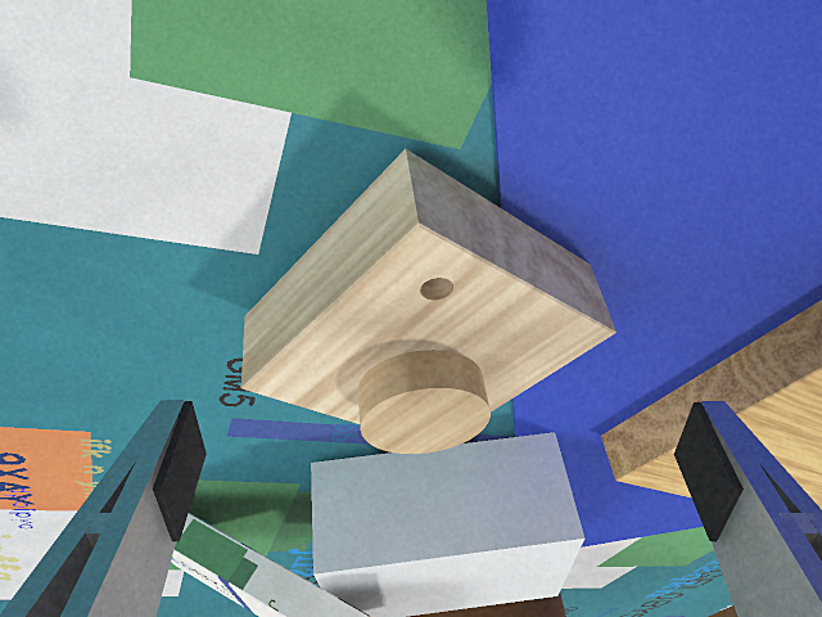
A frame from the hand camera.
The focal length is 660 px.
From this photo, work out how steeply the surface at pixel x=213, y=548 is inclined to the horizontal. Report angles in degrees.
about 90°
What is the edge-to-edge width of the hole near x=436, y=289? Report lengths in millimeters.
about 7 mm
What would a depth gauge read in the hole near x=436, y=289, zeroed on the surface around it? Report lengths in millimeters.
about 4 mm
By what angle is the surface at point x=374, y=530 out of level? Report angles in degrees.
about 90°
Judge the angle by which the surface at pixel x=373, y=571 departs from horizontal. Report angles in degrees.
about 2°
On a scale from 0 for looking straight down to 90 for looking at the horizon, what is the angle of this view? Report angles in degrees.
about 51°
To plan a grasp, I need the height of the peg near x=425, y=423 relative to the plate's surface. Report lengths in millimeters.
about 11 mm
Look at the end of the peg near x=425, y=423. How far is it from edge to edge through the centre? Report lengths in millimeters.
about 33 mm
